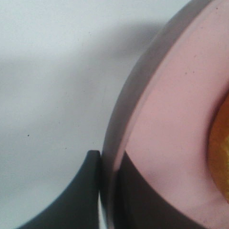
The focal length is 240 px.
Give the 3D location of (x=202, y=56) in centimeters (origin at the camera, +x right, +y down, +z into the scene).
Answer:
(4.0, -2.6, 10.9)

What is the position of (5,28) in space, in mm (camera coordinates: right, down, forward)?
(-80, -63, 172)

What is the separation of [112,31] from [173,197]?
15.5 centimetres

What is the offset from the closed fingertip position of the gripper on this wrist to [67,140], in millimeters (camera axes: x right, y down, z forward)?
(-41, -1, 111)

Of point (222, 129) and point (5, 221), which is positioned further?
point (5, 221)

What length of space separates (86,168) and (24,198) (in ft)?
0.524

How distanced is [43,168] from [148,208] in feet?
0.577

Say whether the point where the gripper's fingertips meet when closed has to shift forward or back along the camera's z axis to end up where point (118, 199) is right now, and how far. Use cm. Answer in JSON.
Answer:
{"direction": "back", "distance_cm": 3.5}

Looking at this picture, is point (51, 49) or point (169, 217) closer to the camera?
point (169, 217)

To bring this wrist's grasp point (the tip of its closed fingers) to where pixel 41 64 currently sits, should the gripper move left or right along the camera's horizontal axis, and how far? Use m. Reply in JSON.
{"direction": "left", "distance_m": 0.056}

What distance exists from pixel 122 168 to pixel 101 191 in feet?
0.042

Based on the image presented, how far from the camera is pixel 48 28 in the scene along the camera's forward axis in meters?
0.189

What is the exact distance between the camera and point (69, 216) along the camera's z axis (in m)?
0.066

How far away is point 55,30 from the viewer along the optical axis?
0.630 feet

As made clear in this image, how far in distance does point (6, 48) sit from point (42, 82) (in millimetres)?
38

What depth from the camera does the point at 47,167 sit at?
9.04 inches

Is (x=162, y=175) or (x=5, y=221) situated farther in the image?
(x=5, y=221)

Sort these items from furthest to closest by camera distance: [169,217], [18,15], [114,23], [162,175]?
[114,23]
[18,15]
[162,175]
[169,217]

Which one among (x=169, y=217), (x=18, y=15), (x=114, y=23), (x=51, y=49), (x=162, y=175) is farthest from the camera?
(x=114, y=23)

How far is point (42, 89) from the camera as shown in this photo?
20.2cm

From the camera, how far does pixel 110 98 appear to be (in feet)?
0.804

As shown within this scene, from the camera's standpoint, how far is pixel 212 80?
12.1cm

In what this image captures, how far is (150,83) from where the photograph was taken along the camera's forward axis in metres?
0.078

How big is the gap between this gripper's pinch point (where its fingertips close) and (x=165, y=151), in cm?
3.2

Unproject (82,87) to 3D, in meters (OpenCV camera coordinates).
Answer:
(-0.030, -0.026, 0.222)

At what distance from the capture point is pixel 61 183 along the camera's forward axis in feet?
0.806

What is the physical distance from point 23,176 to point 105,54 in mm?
137
